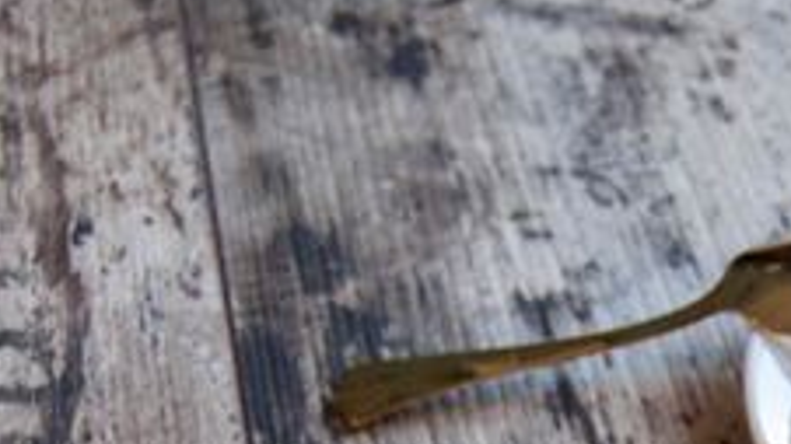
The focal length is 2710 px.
> What does the spoon handle @ (488, 365) measure lengthwise? Roughly is fine. Answer in a sentence.
The real-world length of the spoon handle @ (488, 365) comes to approximately 8 cm.
> Distance, the spoon handle @ (488, 365) to the golden spoon @ (743, 291)? Roughly is fine. Answer in a sentence.
The distance from the spoon handle @ (488, 365) to the golden spoon @ (743, 291) is 5 cm.
> Tell me the distance between the camera and the golden spoon @ (743, 291). Roughly is fine. Tell me briefly.
The depth of the golden spoon @ (743, 291) is 52 cm.
> From this vantage point, how far off is the spoon handle @ (488, 365)? Roughly is fine. Answer in a sentence.
In this image, the depth of the spoon handle @ (488, 365) is roughly 52 cm.
